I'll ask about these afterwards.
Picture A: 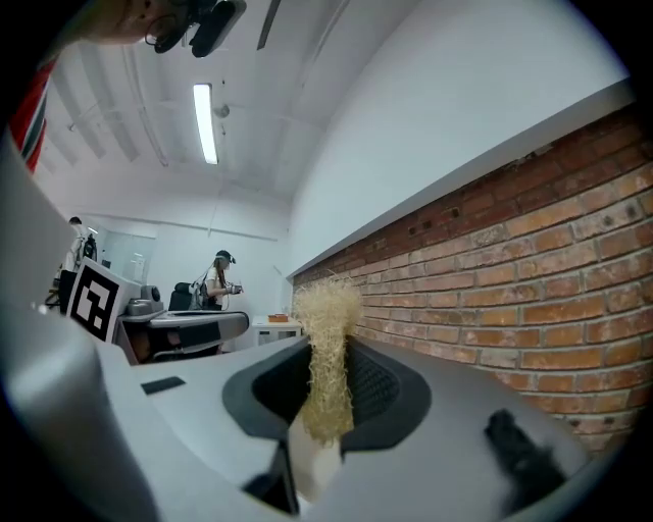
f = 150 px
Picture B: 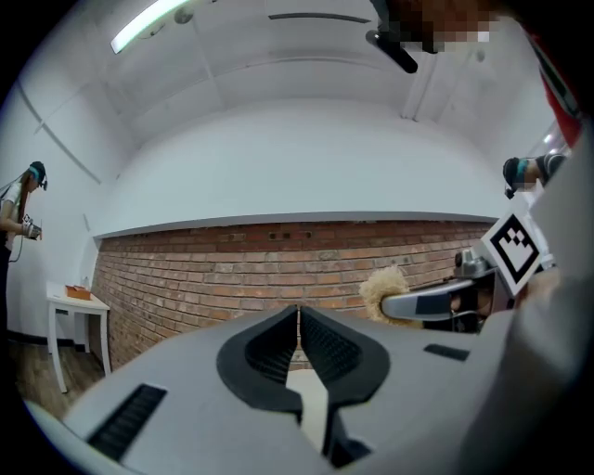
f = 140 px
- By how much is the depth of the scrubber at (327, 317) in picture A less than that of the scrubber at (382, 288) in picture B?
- 0.05 meters
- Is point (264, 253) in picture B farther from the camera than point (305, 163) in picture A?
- no
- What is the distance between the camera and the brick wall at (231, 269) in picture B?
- 0.69 meters
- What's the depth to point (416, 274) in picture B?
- 0.63 meters
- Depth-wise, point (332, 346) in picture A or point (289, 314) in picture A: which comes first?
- point (332, 346) in picture A
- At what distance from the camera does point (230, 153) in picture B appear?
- 0.87 meters
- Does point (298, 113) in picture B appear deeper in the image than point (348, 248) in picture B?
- yes
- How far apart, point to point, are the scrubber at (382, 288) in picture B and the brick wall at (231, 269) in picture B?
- 0.72 meters
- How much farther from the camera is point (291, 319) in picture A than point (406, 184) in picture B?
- 1.40 meters
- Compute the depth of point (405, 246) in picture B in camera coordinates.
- 0.70 meters
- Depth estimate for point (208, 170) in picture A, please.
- 2.31 meters
